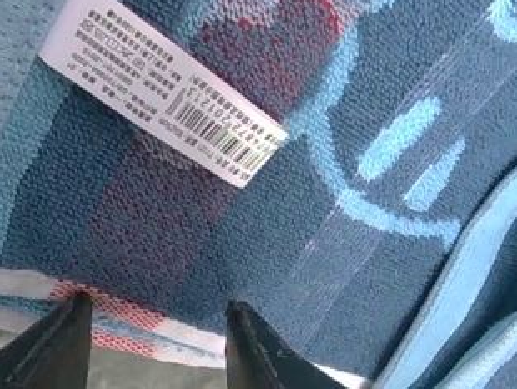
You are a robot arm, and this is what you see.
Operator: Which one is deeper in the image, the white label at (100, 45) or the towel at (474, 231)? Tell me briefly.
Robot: the towel
